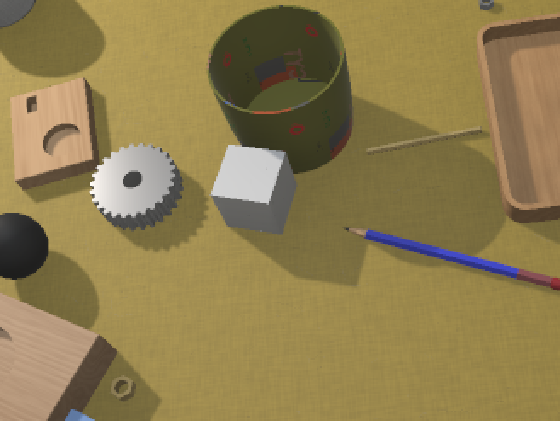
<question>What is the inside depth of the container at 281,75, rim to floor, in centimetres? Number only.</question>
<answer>6.5</answer>
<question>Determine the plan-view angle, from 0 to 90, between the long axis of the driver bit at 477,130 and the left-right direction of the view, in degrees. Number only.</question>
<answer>6</answer>
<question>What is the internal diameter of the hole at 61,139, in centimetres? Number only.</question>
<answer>2.8</answer>
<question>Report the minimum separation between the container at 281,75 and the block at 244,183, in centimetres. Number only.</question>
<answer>0.4</answer>
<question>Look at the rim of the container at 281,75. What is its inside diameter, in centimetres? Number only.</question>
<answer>8.3</answer>
